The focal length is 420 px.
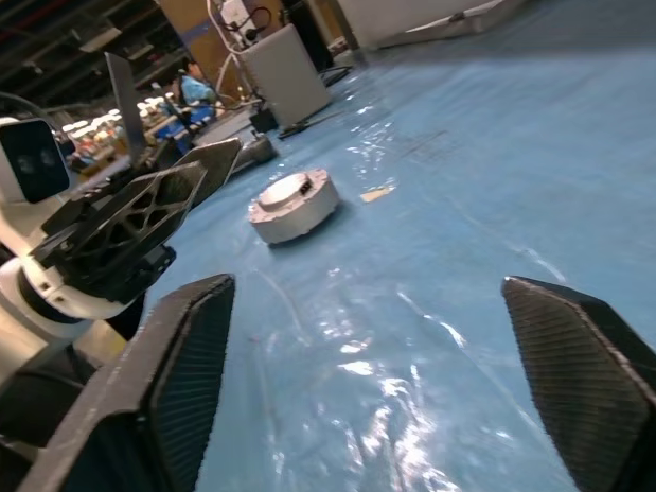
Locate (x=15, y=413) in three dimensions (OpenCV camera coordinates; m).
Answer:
(-0.198, 0.106, 0.258)

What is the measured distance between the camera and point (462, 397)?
0.600 ft

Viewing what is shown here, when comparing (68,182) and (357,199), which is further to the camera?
(357,199)

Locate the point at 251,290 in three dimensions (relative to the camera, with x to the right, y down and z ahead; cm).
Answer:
(-6.5, 3.8, 35.5)

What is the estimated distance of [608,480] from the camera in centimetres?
6.6

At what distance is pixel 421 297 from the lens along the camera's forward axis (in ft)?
0.807

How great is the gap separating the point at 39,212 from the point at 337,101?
66.3cm

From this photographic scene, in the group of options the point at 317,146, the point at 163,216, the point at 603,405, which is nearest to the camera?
the point at 603,405

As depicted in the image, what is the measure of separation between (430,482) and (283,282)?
0.669ft

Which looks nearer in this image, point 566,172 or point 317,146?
point 566,172

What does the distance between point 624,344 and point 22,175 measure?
0.794 ft

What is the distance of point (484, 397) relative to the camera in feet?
0.583

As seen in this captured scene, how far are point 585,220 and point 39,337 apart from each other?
12.35 inches

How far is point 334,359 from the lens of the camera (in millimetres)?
240

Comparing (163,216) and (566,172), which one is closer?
(163,216)

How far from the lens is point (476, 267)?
0.799ft

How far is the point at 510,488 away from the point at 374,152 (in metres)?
0.373

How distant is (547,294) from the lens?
0.278 ft

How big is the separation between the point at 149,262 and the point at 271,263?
165mm

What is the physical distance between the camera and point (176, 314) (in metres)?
0.075

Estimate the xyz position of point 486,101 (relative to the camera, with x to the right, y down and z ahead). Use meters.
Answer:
(0.161, -0.146, 0.424)

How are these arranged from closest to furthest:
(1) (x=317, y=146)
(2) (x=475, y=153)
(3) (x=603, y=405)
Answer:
(3) (x=603, y=405)
(2) (x=475, y=153)
(1) (x=317, y=146)

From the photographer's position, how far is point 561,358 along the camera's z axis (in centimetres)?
8.0
